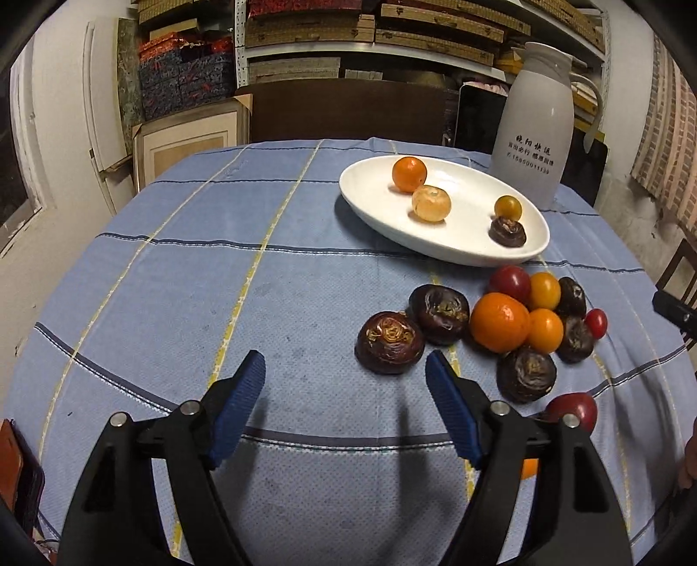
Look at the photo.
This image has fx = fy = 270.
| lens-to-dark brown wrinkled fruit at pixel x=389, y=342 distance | 15 cm |
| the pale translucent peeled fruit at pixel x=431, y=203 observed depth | 26 cm |
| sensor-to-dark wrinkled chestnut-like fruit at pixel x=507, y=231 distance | 24 cm |
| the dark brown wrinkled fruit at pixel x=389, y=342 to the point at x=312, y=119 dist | 110 cm |
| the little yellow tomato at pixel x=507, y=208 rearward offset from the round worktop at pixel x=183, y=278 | 5 cm |
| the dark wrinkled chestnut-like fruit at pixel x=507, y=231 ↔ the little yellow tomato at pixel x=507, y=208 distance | 5 cm |
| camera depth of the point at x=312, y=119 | 96 cm |
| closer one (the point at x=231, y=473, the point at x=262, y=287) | the point at x=231, y=473 |
